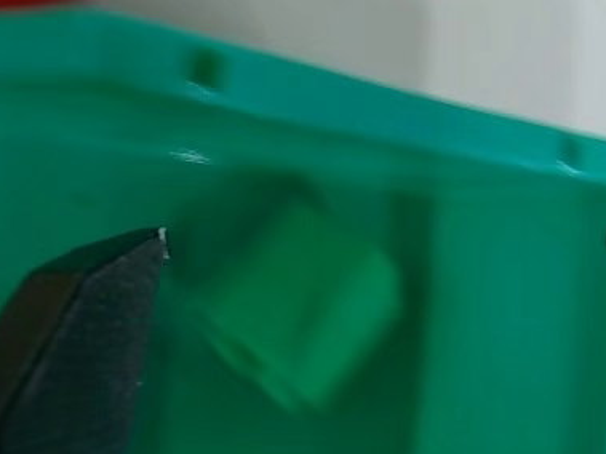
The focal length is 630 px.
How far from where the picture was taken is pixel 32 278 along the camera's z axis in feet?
0.260

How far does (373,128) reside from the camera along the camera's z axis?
0.117 metres

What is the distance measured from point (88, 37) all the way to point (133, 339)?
0.043 meters

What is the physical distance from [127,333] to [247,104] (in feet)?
0.131

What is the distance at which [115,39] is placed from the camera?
0.092m

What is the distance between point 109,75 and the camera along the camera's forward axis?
9.3 cm

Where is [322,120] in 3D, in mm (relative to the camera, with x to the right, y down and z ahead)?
(3, -19, 110)

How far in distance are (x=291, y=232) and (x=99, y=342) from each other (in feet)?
0.344

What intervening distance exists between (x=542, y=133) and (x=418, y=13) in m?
0.108

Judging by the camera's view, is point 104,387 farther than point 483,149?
No

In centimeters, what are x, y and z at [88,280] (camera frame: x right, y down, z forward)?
(-2.5, 0.6, 7.7)

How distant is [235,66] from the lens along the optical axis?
0.332ft

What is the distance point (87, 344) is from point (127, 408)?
1.7cm

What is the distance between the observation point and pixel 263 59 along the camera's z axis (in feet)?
0.339

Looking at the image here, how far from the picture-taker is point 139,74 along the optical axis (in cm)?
9.4

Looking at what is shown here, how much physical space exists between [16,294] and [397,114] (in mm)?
73

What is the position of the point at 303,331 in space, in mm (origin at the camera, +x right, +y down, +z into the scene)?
(0, 29, 177)

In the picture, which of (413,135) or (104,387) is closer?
(104,387)

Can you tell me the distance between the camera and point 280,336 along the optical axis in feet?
0.573

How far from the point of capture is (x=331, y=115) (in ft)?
0.365
